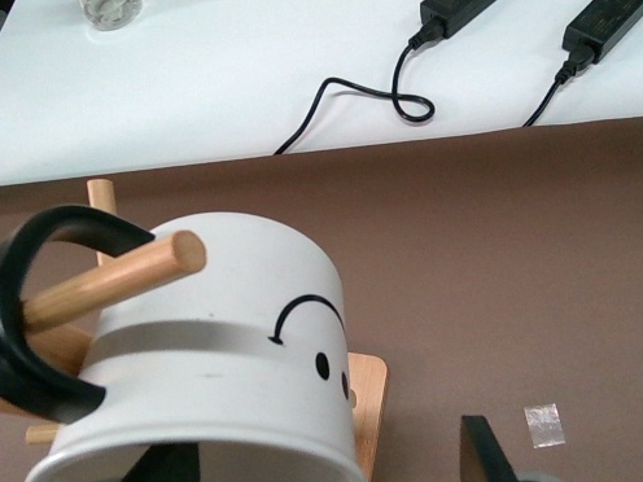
range to the cup at pixel (x=222, y=362): 13.5 cm.
closest between the surface at (x=228, y=345) and the surface at (x=438, y=114): The surface at (x=228, y=345).
viewer distance to the surface at (x=463, y=109): 52.7 cm.
sensor-to-surface at (x=252, y=245) distance: 16.7 cm.
depth reading for the surface at (x=154, y=468): 12.8 cm.
the surface at (x=617, y=448) depth (from camera): 34.9 cm.
camera depth of the surface at (x=634, y=213): 42.8 cm.
